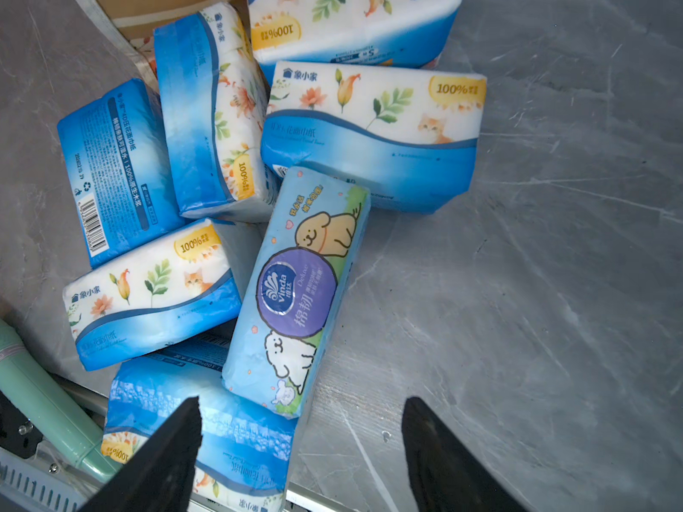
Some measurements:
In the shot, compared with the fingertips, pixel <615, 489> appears lower.
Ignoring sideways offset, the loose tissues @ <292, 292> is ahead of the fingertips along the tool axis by 3 inches.
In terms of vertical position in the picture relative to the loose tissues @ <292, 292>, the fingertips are further down.
